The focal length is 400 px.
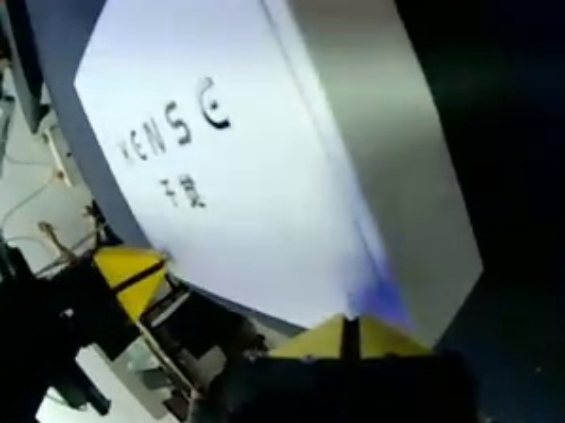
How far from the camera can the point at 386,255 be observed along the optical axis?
9.2 cm

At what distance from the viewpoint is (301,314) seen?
142mm

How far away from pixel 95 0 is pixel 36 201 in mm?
2915

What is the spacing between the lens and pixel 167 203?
181 millimetres

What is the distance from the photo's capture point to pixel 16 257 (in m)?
0.21

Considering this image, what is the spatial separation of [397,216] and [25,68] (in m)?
1.32

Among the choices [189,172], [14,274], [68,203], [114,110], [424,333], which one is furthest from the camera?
[68,203]

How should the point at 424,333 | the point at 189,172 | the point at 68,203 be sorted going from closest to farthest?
the point at 424,333 < the point at 189,172 < the point at 68,203

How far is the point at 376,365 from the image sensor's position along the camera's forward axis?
79 millimetres

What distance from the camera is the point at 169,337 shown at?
252.2 cm

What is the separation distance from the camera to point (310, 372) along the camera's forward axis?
0.247 feet

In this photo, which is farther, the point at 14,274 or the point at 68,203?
the point at 68,203

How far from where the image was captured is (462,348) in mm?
147

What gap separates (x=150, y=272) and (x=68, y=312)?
63 millimetres

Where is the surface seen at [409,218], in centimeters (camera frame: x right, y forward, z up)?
(3.1, 9.3, -0.2)

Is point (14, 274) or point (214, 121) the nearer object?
point (214, 121)

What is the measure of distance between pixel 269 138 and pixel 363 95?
0.085ft

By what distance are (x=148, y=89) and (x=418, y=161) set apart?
9.8 centimetres

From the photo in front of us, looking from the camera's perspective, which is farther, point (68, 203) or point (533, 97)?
point (68, 203)

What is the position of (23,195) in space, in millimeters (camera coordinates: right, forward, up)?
(-1973, 2535, 50)

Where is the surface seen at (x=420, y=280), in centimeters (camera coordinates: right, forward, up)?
(3.5, 9.8, -1.9)

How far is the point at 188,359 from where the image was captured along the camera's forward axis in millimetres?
2677

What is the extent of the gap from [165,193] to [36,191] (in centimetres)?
302.3
